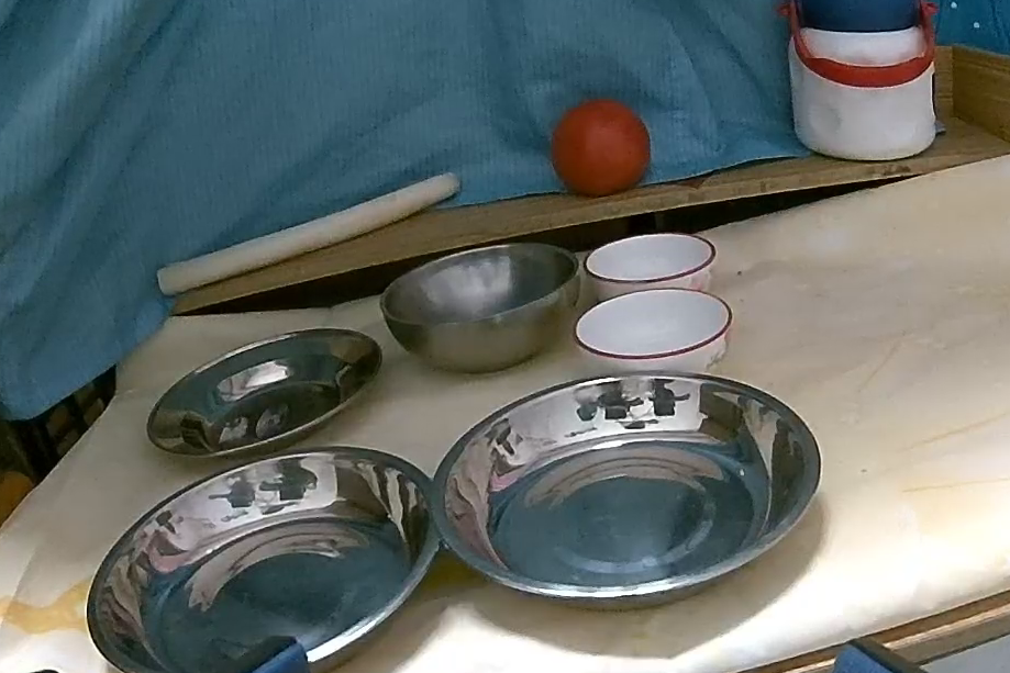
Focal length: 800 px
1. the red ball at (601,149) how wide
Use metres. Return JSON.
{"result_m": 0.073}
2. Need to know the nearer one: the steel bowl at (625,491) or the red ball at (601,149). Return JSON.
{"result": "steel bowl"}
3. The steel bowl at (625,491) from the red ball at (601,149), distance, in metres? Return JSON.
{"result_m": 0.290}
